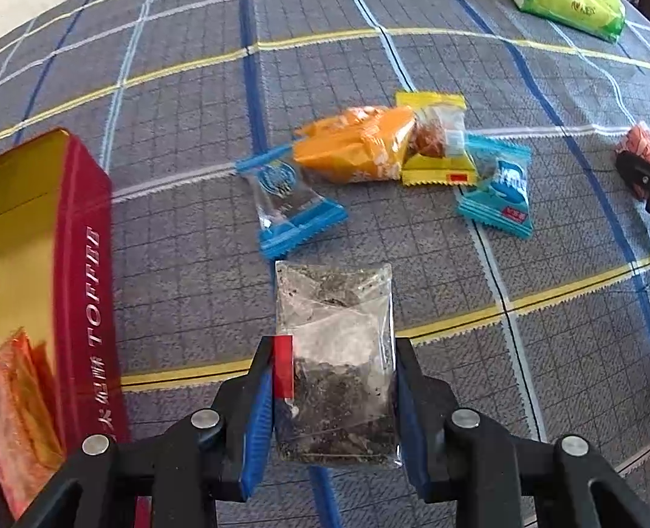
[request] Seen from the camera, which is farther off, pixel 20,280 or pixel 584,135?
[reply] pixel 584,135
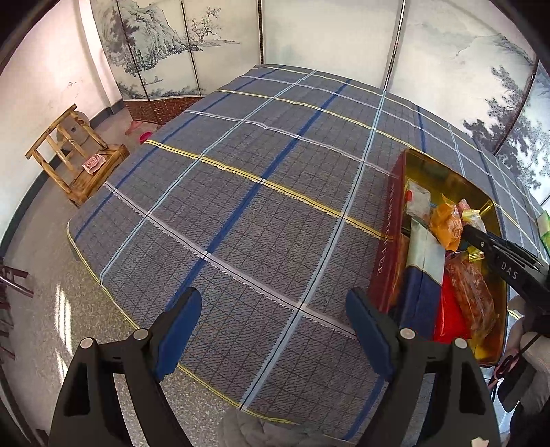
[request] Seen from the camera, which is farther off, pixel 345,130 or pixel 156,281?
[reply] pixel 345,130
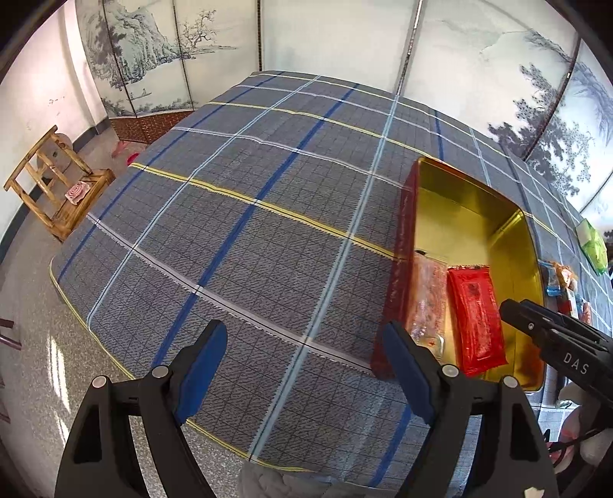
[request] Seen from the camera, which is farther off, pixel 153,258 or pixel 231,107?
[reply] pixel 231,107
